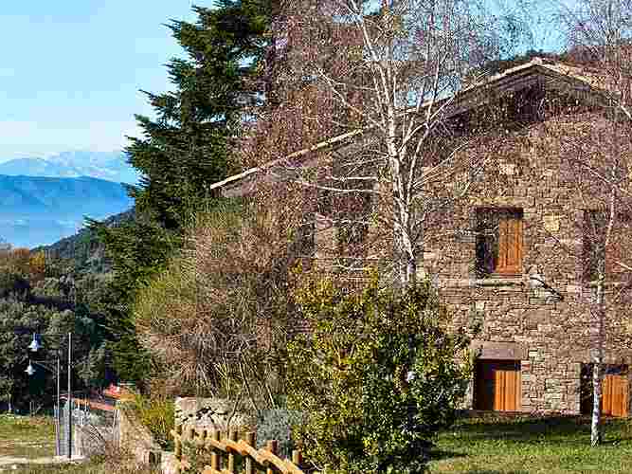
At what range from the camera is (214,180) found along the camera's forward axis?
110 feet

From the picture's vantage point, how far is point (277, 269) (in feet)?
80.1

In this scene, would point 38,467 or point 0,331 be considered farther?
point 0,331

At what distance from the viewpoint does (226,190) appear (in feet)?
99.2

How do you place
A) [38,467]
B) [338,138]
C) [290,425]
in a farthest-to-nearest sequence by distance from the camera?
[38,467], [338,138], [290,425]

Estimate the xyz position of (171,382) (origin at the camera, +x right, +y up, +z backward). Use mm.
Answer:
(-2635, -2664, -25532)

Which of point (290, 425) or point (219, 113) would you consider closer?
point (290, 425)

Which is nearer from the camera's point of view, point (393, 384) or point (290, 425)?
point (393, 384)

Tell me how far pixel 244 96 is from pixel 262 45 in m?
1.31

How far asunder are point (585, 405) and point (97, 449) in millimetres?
9789

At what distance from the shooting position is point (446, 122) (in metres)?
24.2

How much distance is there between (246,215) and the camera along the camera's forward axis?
1018 inches

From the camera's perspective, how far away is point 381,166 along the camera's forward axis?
914 inches

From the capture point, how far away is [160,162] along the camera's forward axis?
3446 centimetres

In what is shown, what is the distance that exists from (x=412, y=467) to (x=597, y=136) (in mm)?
9033

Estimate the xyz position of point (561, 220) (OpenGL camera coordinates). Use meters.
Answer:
(4.23, 0.29, -25.52)

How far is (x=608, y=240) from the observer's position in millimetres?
21600

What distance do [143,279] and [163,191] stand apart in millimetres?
2505

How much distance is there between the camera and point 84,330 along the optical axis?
68.7 meters

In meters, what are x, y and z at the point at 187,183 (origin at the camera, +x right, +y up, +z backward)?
(-3.05, 1.28, -33.28)

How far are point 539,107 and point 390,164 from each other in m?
3.03

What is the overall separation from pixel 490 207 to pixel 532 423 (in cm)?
395

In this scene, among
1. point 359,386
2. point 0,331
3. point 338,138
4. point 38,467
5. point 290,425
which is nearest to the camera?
point 359,386
